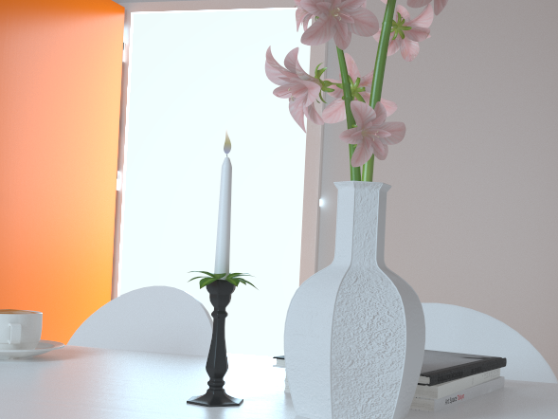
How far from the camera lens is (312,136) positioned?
3601 mm

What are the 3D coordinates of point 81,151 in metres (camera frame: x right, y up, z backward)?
(-0.83, 0.24, -3.58)

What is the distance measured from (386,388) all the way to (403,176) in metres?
2.75

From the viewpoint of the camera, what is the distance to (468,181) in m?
3.42

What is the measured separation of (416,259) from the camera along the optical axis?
346 centimetres

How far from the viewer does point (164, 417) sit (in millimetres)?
808

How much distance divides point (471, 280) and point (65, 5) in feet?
6.49

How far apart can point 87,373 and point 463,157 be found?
2597 mm

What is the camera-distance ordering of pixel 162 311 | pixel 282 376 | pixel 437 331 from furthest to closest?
pixel 162 311 → pixel 437 331 → pixel 282 376

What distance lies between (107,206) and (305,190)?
89 cm

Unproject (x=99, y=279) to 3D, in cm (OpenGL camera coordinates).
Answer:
(-79, -31, -371)

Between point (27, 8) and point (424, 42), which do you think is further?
point (424, 42)

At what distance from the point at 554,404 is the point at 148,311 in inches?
32.3

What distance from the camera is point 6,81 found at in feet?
10.4

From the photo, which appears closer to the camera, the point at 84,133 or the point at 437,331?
the point at 437,331

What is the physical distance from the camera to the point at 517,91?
3.39 m

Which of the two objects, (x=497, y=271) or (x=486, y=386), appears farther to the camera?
(x=497, y=271)

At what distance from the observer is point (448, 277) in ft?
11.2

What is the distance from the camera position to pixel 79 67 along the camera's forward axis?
3.56 m

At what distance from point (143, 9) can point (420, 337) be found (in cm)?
328

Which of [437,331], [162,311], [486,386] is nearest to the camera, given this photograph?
[486,386]

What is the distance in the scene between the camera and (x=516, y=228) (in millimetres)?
3352

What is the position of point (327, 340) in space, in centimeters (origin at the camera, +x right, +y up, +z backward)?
(5, -13, -80)
